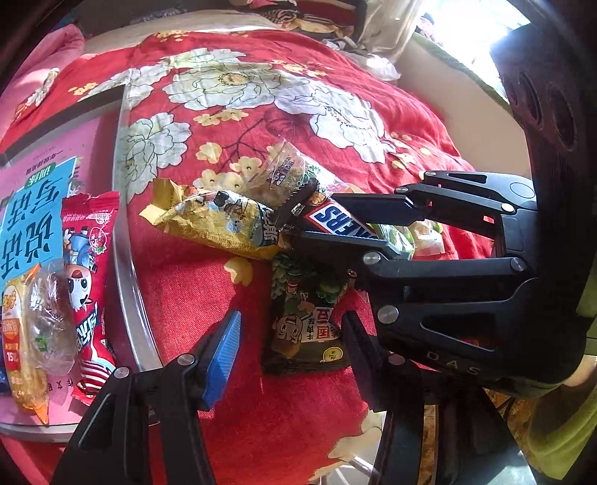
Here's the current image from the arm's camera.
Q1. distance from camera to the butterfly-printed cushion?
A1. The camera can't see the butterfly-printed cushion from here.

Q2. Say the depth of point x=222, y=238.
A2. Roughly 12.1 cm from the viewpoint.

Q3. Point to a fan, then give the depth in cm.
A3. I can't find the fan in this picture.

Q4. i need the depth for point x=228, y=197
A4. Its depth is about 11.7 cm.

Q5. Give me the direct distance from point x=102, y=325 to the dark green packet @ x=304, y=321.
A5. They're about 11.0 cm apart.

